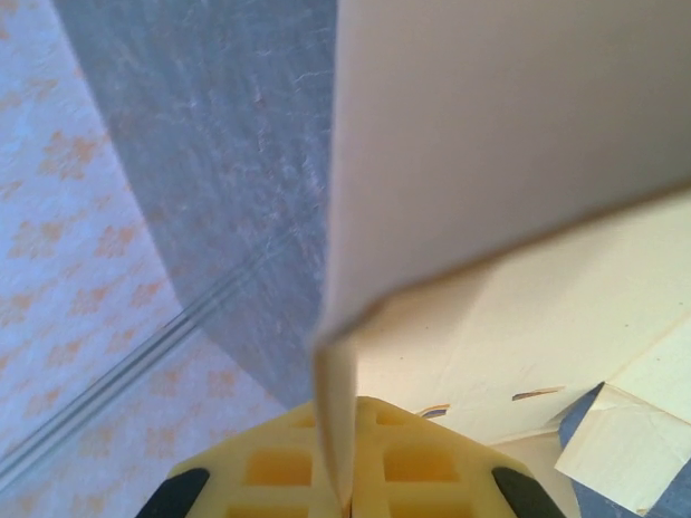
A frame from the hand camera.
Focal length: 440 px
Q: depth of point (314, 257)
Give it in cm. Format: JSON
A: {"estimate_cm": 27.7}
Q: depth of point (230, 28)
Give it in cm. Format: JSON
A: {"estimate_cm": 19.0}
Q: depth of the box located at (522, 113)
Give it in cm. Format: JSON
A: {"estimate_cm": 10.5}
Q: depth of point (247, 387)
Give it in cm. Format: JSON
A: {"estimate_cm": 73.9}
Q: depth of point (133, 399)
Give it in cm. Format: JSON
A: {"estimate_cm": 70.4}
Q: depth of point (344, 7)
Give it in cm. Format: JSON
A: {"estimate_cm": 14.1}
